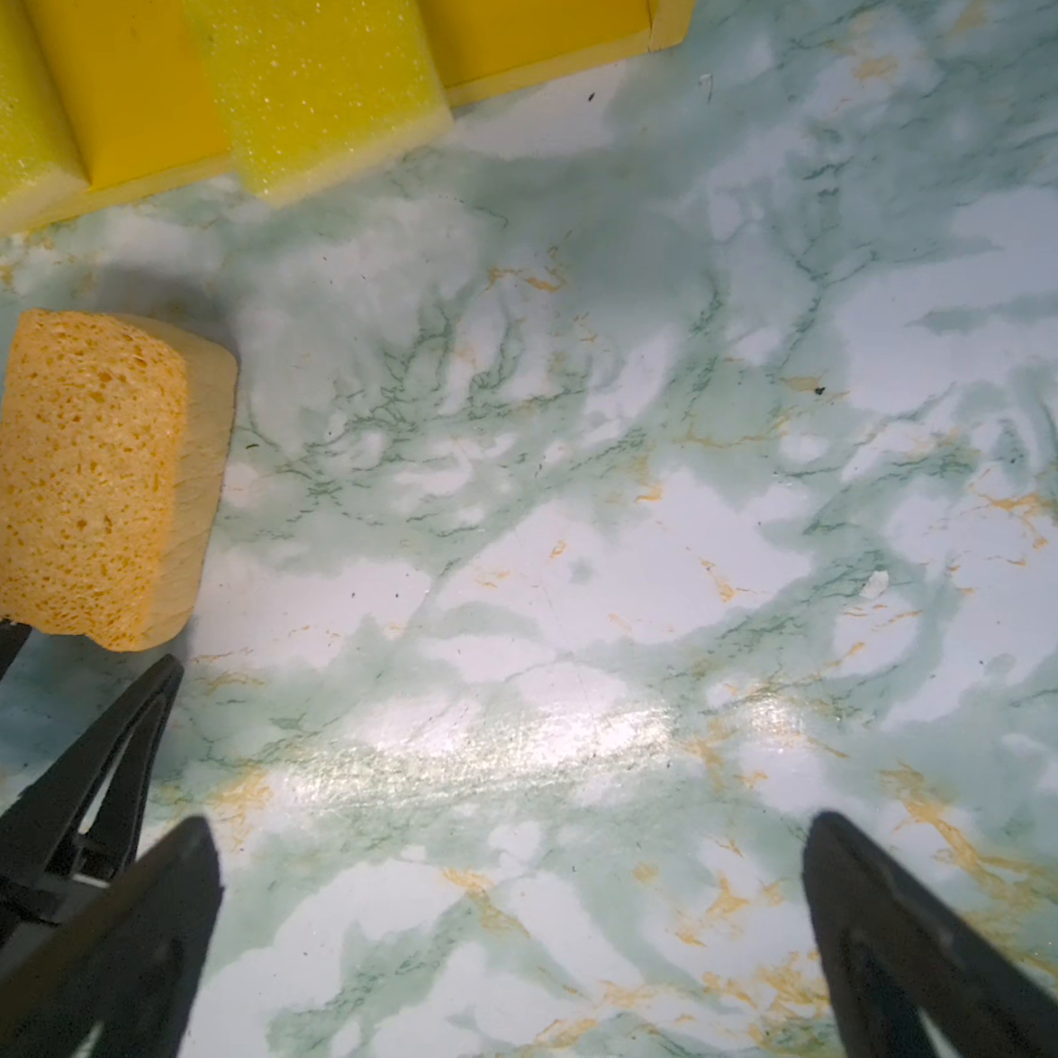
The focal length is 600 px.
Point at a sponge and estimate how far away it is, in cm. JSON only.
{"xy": [115, 418], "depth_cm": 21.2}
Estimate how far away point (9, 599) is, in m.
0.230
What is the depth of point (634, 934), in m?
0.240
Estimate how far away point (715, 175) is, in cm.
20.8
